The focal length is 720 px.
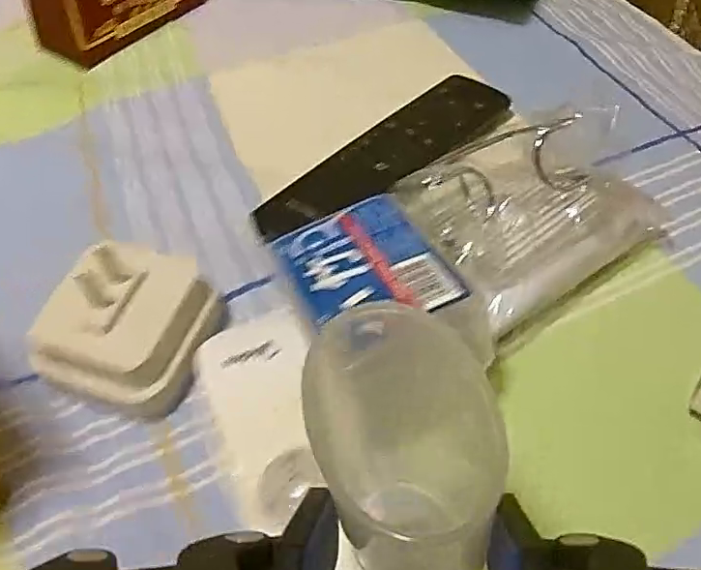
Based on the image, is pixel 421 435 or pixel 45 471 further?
pixel 45 471

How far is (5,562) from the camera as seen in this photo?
22.0 centimetres

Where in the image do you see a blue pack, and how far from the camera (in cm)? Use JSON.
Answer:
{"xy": [366, 273], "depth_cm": 24.5}

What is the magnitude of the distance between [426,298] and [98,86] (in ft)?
0.96

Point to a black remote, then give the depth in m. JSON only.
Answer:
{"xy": [386, 152], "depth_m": 0.334}

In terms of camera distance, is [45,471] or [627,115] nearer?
[45,471]

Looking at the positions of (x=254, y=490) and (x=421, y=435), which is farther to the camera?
(x=254, y=490)

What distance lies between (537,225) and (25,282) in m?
0.23

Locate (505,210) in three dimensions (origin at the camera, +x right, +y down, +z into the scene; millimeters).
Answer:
(61, -30, 283)

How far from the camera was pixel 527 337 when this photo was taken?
10.82 inches

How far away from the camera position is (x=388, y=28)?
44.6 centimetres

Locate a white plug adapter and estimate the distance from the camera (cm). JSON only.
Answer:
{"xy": [125, 321], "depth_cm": 25.7}

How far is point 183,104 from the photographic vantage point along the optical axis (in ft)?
1.30

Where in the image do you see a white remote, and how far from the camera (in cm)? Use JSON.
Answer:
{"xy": [260, 423], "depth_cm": 24.2}

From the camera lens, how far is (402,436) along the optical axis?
0.479 feet

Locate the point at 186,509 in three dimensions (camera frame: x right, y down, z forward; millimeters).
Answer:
(-57, 75, 234)

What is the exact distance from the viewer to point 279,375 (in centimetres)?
25.6

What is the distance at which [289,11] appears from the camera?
1.536ft

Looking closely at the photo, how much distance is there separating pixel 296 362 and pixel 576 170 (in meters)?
0.14

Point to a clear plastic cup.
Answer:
[405,462]

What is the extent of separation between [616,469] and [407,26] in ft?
1.04

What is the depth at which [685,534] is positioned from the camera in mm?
214
